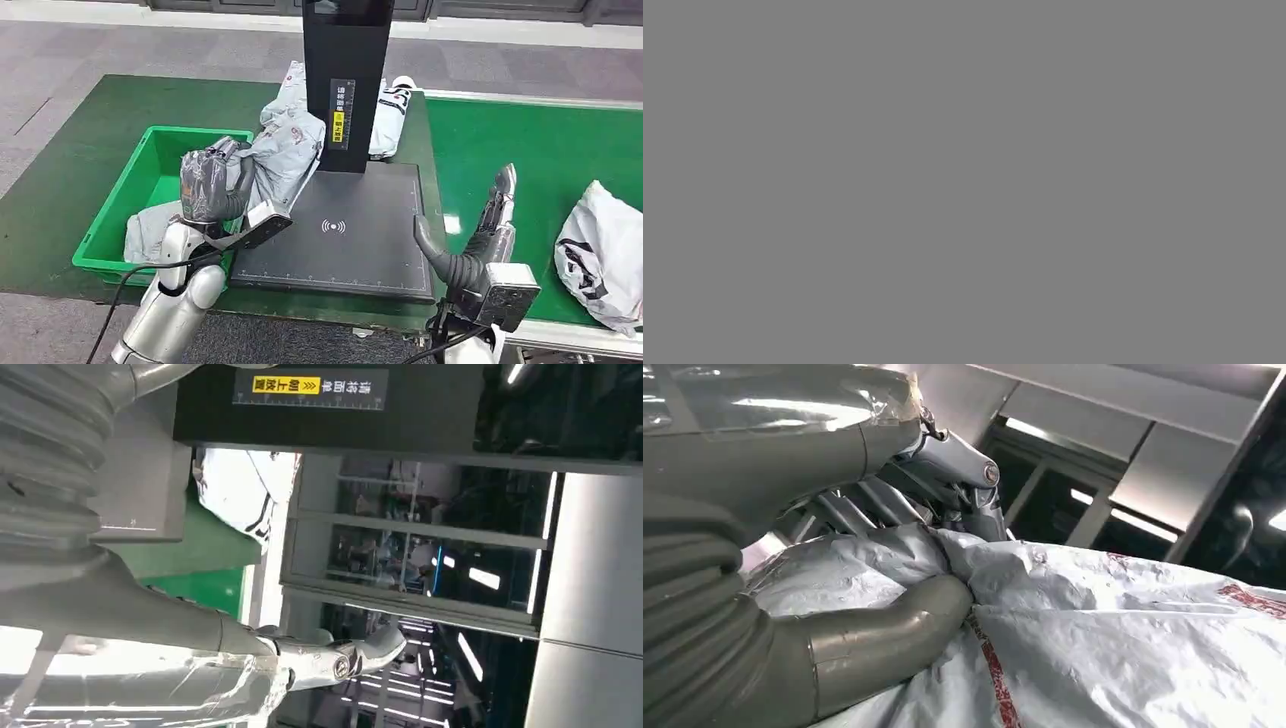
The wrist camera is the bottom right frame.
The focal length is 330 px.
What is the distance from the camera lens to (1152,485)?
204.2cm

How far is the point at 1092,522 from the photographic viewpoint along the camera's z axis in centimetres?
225.4

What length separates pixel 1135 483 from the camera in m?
2.092

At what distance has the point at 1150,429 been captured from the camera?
2058 mm
